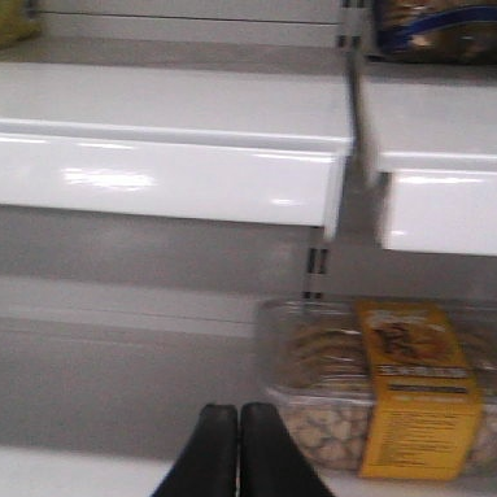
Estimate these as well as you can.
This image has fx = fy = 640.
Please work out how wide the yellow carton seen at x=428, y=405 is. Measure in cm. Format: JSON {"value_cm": 7.3}
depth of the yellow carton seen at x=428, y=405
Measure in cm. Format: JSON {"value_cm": 44.4}
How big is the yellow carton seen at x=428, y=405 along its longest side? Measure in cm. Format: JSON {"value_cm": 15.1}
